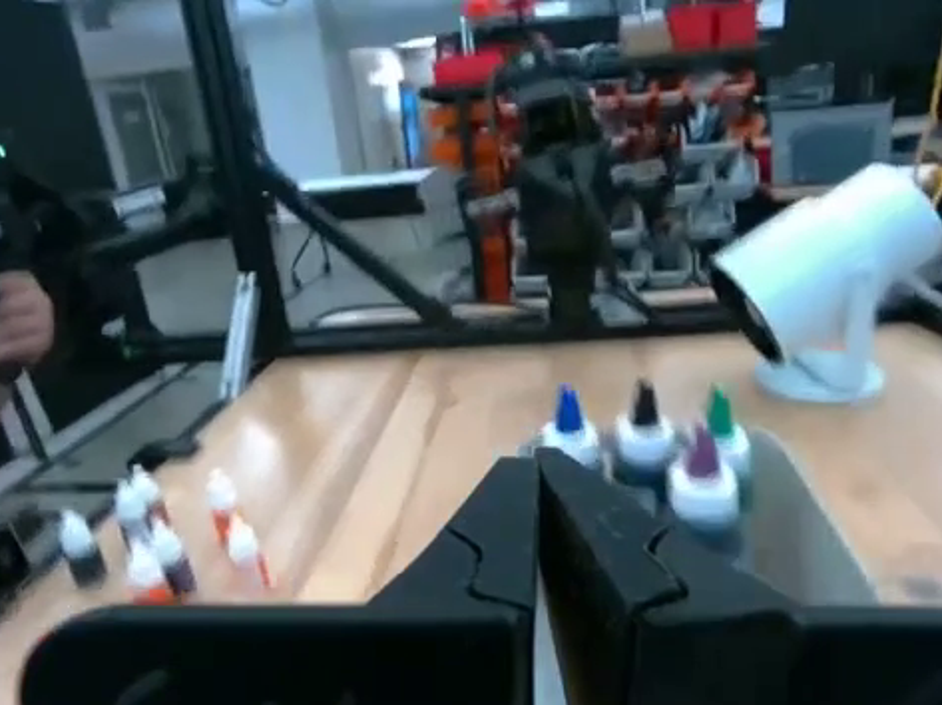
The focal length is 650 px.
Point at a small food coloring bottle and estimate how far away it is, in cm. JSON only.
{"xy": [80, 548], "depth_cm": 40.1}
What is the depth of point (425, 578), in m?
0.063
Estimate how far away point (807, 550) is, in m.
0.288
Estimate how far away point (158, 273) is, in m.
0.949
